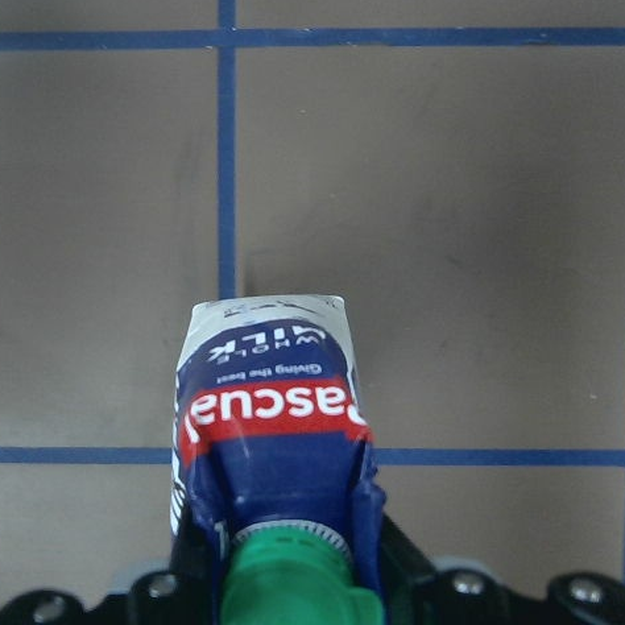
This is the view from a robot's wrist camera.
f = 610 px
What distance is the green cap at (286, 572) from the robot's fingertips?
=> approximately 34 mm
